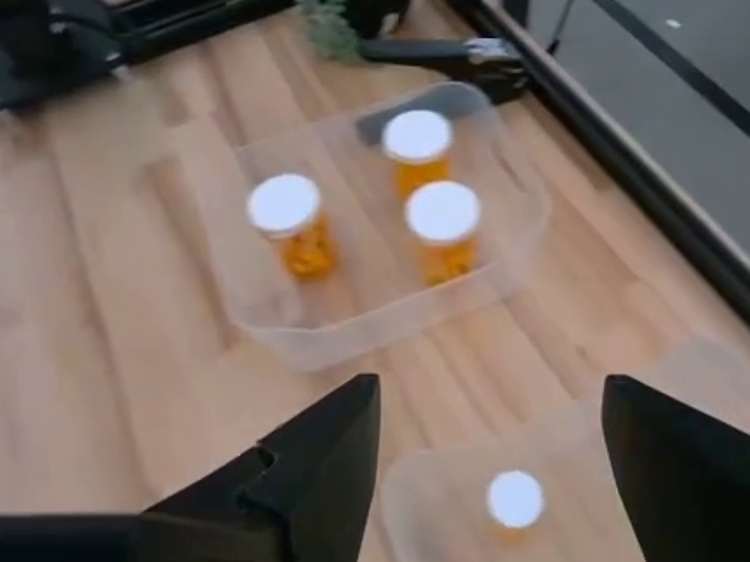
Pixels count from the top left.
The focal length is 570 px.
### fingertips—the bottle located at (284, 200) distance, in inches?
11.2 in

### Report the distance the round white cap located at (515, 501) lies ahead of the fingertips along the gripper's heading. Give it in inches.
4.8 in

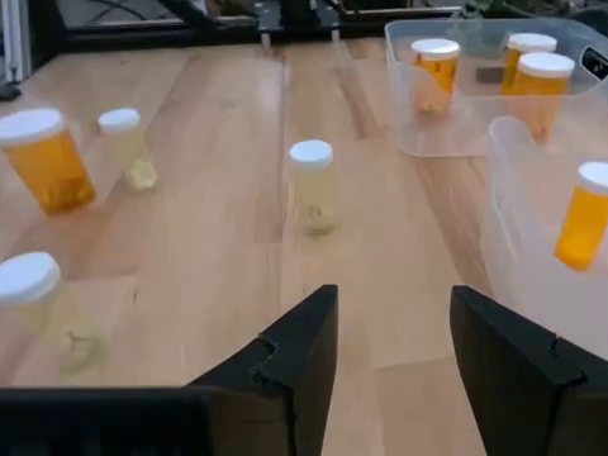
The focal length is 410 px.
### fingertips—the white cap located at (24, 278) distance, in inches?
6.6 in

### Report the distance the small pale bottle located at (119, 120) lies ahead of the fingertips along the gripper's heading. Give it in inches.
8.2 in

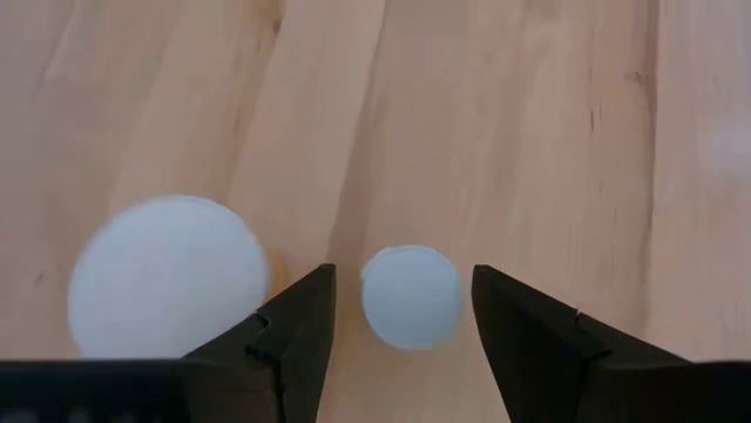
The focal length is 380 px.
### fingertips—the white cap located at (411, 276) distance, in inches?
0.5 in

